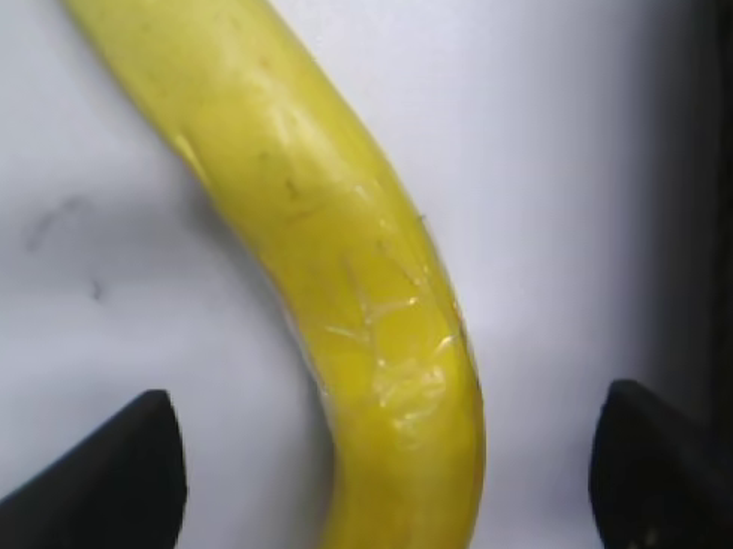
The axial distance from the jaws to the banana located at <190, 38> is 2.1 cm.
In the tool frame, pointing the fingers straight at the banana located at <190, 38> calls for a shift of 3.1 cm left and 6.2 cm up.
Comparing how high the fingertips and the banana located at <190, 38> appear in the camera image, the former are lower.
